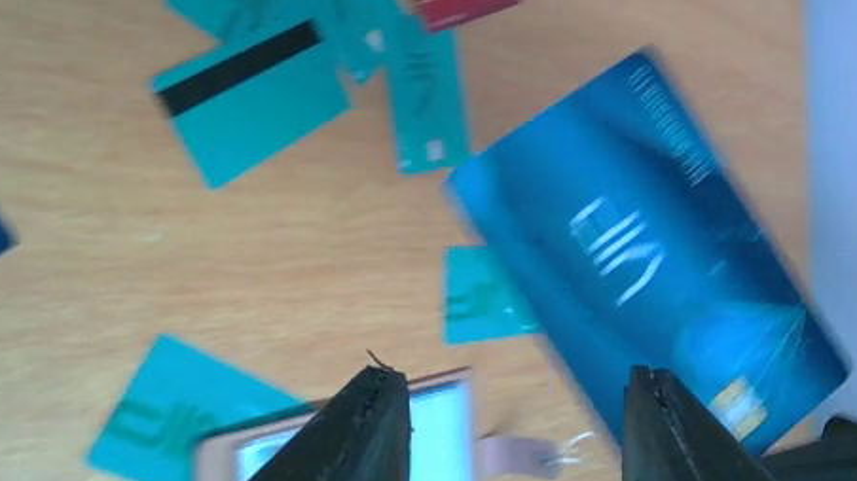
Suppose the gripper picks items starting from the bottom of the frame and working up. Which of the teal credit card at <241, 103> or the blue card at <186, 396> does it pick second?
the teal credit card
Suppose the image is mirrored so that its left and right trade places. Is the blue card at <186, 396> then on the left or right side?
right
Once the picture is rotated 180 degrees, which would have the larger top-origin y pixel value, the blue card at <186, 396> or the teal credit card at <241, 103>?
the teal credit card
